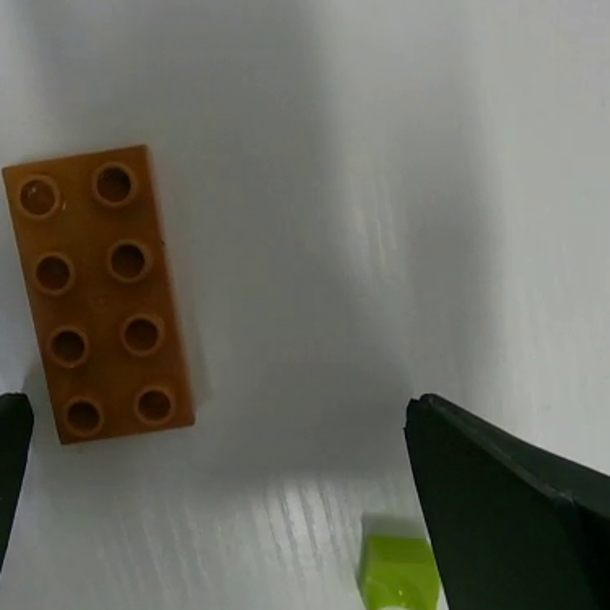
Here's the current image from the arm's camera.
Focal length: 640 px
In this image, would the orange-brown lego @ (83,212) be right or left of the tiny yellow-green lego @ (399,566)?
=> Left.
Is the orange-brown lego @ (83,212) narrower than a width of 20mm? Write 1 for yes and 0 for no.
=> 0
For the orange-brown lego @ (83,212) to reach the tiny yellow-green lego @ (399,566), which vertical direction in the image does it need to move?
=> Down.
